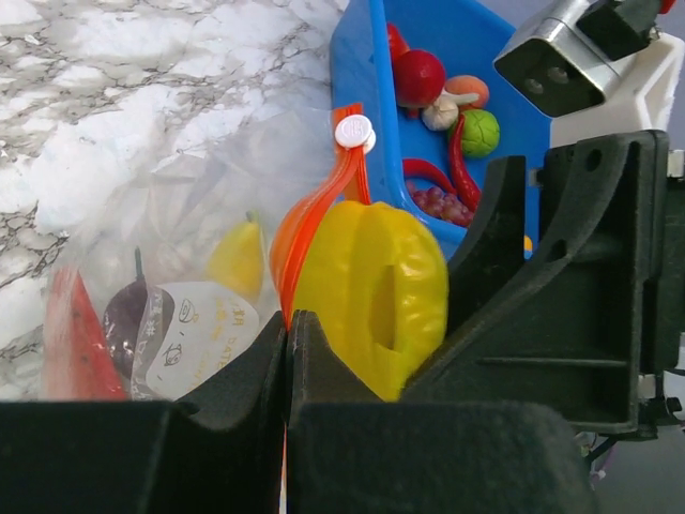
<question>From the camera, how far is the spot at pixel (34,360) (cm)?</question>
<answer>29.2 cm</answer>
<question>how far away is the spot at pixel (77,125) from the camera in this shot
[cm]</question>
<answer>37.2 cm</answer>
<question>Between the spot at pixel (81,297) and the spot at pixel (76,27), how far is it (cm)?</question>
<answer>27.3 cm</answer>
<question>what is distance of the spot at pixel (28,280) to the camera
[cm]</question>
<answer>30.8 cm</answer>
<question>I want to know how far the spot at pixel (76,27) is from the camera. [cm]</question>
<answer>40.8 cm</answer>
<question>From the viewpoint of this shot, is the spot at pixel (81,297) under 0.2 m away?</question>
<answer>no</answer>
